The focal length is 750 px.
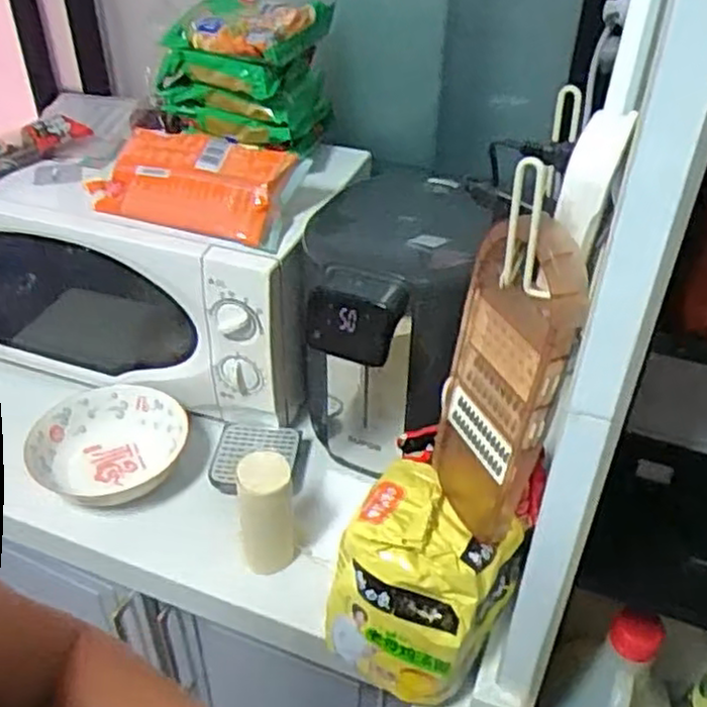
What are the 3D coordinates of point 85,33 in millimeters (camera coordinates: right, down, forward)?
(-396, -472, 1100)

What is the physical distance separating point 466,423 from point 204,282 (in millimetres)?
344

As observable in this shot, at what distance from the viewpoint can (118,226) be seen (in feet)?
2.81

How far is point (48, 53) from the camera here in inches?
46.04

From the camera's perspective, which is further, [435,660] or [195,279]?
[195,279]

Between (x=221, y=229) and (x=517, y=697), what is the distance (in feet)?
1.80

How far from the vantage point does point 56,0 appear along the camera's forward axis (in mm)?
1084

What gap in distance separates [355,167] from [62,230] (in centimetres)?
38.0

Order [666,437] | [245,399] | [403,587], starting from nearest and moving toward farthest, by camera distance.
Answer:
[666,437]
[403,587]
[245,399]

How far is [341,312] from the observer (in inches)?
27.84

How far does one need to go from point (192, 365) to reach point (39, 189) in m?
0.29

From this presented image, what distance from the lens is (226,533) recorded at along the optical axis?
81.5cm

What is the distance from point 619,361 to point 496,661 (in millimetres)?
360

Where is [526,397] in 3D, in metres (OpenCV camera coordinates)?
(0.126, 0.032, 0.543)

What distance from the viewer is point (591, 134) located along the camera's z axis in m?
0.48

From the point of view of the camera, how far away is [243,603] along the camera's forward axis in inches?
30.01

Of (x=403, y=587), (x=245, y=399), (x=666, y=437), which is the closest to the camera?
(x=666, y=437)

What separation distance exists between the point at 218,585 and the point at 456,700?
26.4 centimetres

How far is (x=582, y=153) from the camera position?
0.48 m

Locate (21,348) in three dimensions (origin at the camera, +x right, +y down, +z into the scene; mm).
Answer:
(-448, -6, 1007)

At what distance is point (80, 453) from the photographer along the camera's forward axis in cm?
90.4

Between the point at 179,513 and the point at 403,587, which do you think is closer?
the point at 403,587
